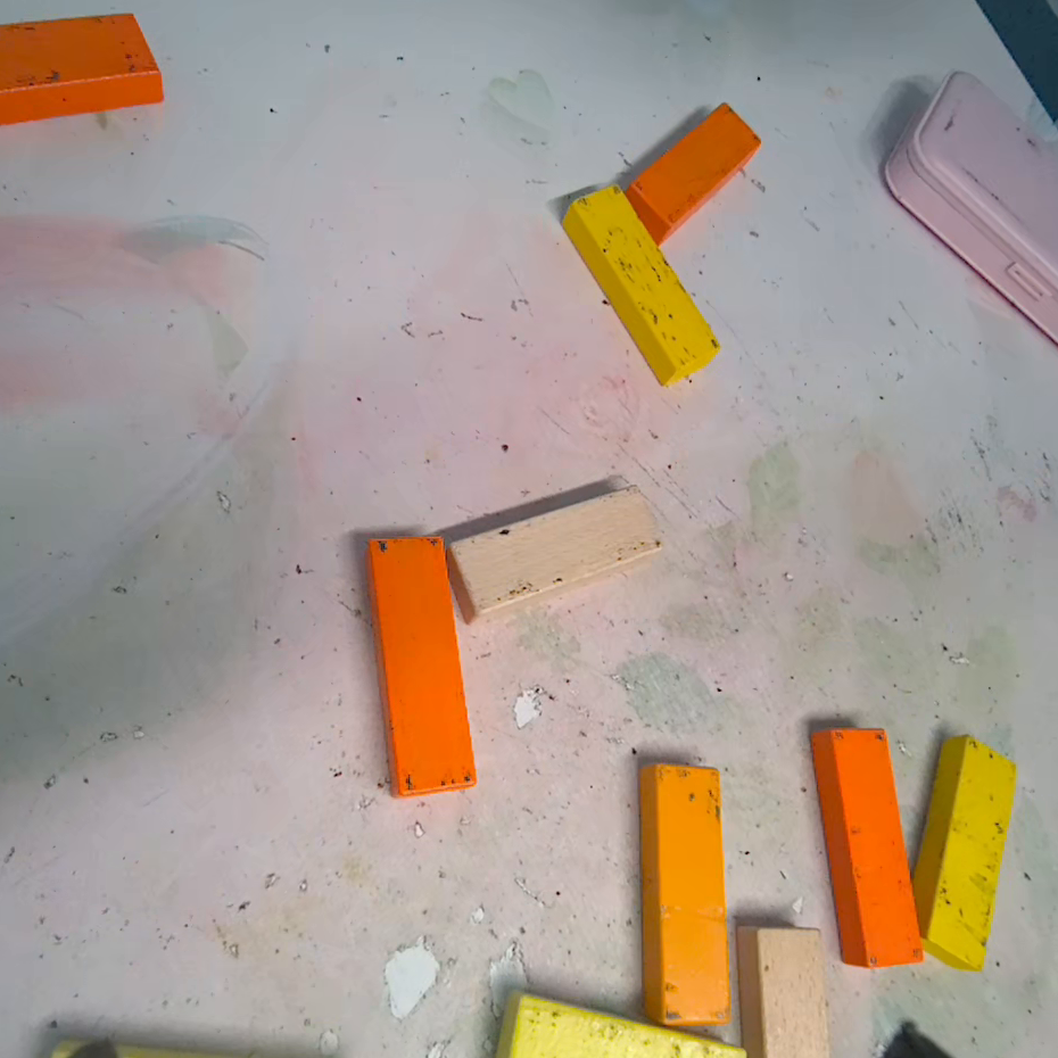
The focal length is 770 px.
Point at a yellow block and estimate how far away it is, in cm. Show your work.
Location: (611, 239)
Edge pixels: (585, 197), (695, 372)
Size in the image = √((695 - 585)² + (372 - 197)²) = 207 px
Actual size ≈ 9.2 cm
Depth = focal length · actual size / size in the image = 770 · 9.2 / 207 = 34.2 cm
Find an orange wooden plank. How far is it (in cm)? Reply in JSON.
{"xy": [861, 821], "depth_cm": 31.5}
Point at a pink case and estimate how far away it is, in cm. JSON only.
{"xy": [983, 182], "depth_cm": 41.7}
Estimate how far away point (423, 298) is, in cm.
32.9
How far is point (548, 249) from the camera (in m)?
0.35
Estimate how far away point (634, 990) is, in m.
0.28
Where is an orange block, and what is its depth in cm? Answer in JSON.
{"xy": [13, 73], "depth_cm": 28.6}
